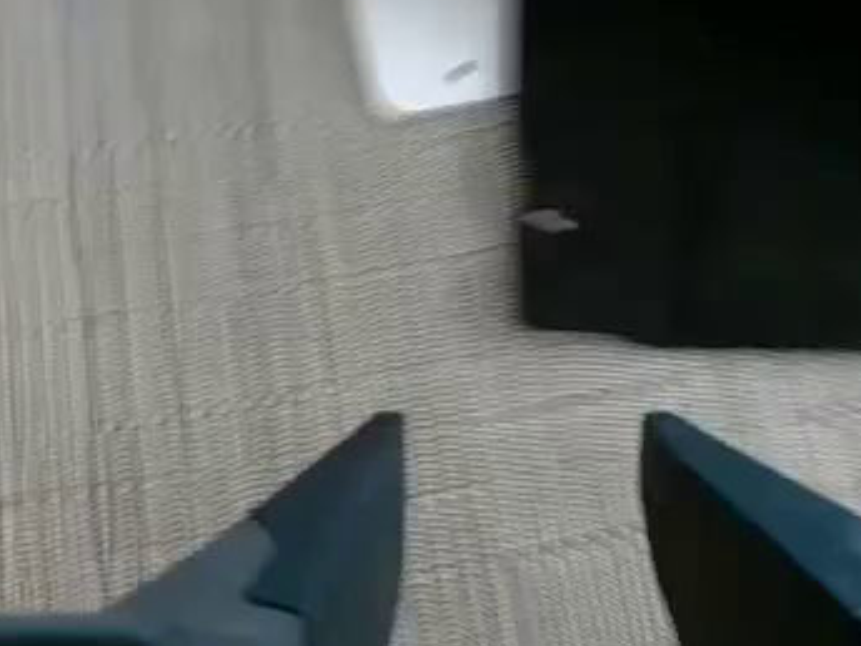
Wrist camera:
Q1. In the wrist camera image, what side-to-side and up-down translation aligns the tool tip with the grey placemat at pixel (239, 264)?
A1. left: 5.3 centimeters, then up: 0.9 centimeters

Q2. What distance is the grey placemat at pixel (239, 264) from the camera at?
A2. around 15.6 centimeters

